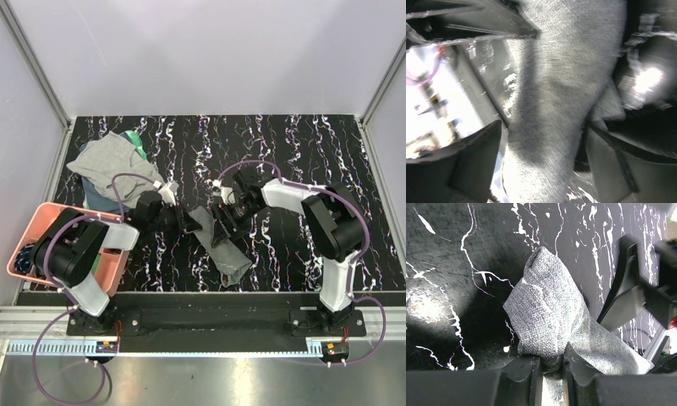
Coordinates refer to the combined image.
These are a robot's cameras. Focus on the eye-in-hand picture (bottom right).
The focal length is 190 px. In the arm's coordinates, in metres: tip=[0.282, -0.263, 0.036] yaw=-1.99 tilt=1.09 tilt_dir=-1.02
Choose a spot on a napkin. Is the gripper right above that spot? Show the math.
Napkin: pixel (546, 321)
Where the gripper would land: (531, 339)
Error right in the image ~ -0.028 m (measured parallel to the ground, though from here the point appears right of the landing spot)
Error up in the image ~ 0.019 m
Image right, in the arm's axes = (cos(yaw), sin(yaw)) = (cos(-1.99), sin(-1.99)) = (-0.407, -0.913)
Image up, in the arm's axes = (-sin(yaw), cos(yaw)) = (0.913, -0.407)
Move = error right * image right + error up * image up = -0.028 * (-0.407, -0.913) + 0.019 * (0.913, -0.407) = (0.029, 0.018) m
Target = tip + move = (0.282, -0.263) + (0.029, 0.018) = (0.311, -0.245) m
Distance to move = sqrt(0.029**2 + 0.018**2) = 0.034 m
Lined up (within 0.02 m)? 0.034 >= 0.02, so no
